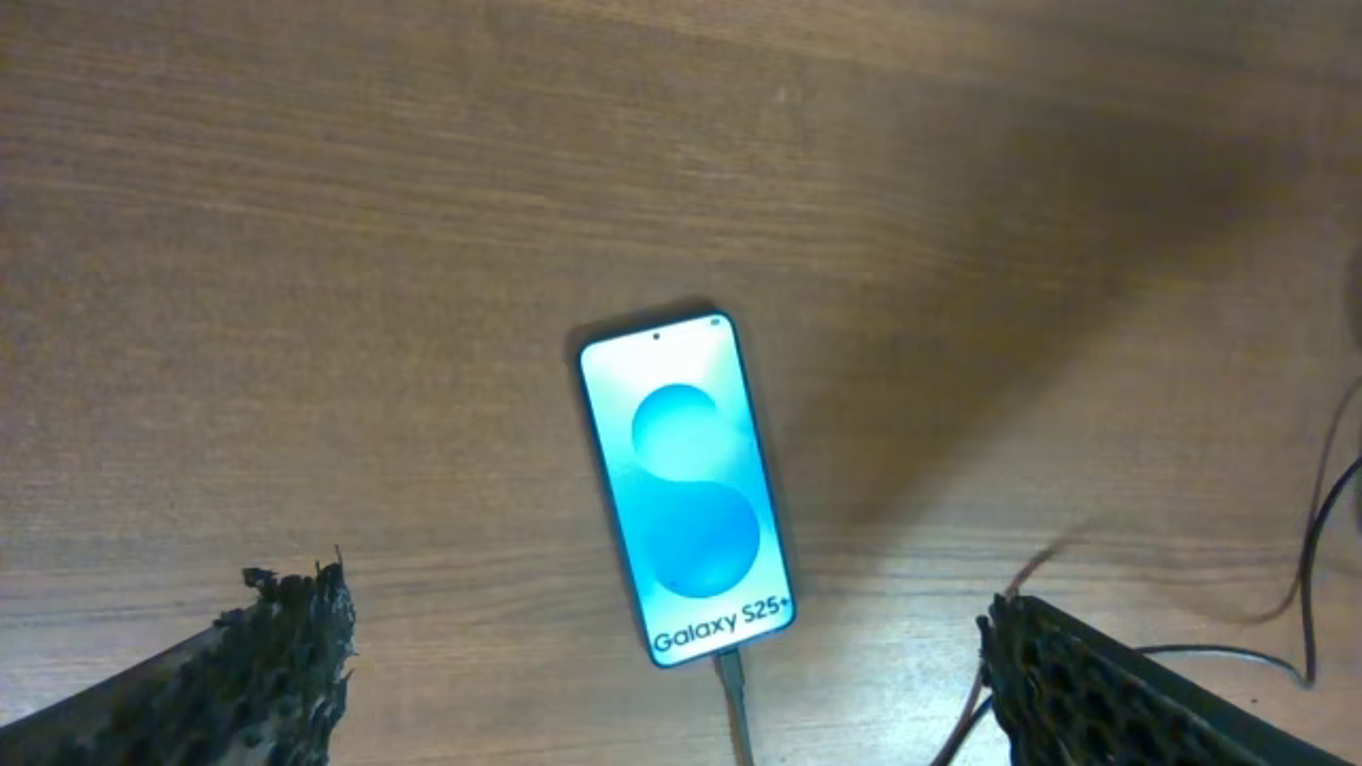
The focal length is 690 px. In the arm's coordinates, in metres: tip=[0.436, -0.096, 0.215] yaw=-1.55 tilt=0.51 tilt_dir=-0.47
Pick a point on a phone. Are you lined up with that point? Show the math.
Phone: at (665, 381)
Where the gripper would land: (552, 451)
Gap right in the picture ≈ 0.050 m
Gap up in the picture ≈ 0.032 m
Picture right, in the arm's axes = (cos(yaw), sin(yaw)) = (cos(-1.55), sin(-1.55)) = (0.021, -1.000)
Picture up, in the arm's axes = (-sin(yaw), cos(yaw)) = (1.000, 0.021)
Move = gap right × picture right + gap up × picture up = 0.050 × (0.021, -1.000) + 0.032 × (1.000, 0.021) = (0.033, -0.049) m
Target = tip + move = (0.436, -0.096) + (0.033, -0.049) = (0.469, -0.145) m
Length of the move = √(0.033² + (-0.049)²) = 0.059 m
Lined up (within 0.02 m)? 0.059 ≥ 0.02, so no
